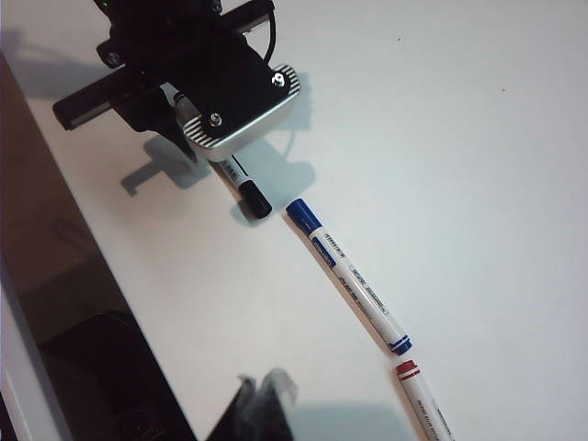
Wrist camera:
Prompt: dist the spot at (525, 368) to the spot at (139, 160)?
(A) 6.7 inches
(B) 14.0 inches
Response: B

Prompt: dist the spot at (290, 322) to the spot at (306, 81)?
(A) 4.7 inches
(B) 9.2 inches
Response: B

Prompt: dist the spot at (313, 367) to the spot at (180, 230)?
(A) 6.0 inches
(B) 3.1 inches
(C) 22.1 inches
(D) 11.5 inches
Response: A

